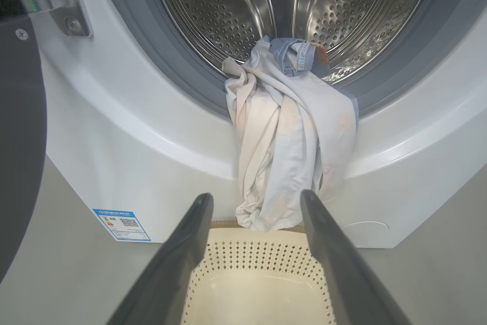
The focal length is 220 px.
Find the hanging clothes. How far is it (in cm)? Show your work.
Pixel: (290, 135)
Edge pixels: (237, 136), (357, 125)
Apparent size = sqrt((357 - 237)**2 + (136 - 125)**2) = 121 px
Real size ~ 12.9 cm
Distance from the camera = focal length * real size / apparent size = 220 * 12.9 / 121 = 23.5 cm
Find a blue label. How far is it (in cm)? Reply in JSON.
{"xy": [120, 225], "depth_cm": 35.4}
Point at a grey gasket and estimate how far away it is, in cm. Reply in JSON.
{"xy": [177, 67], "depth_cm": 20.4}
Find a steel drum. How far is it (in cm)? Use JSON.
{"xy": [245, 22], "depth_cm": 45.6}
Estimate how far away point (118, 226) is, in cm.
35.8
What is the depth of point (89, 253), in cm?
39.7
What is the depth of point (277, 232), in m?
0.340
